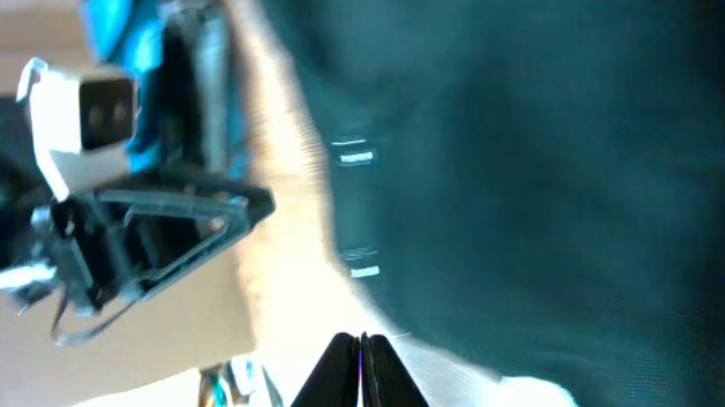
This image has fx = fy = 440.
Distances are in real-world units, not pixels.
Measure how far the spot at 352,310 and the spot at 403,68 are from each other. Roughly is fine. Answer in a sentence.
The direct distance between the spot at 352,310 and the spot at 403,68 works out to 23 cm.
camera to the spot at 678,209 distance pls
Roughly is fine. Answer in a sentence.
In this image, the depth of the spot at 678,209 is roughly 9 cm.
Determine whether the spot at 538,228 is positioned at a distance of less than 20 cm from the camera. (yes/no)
yes
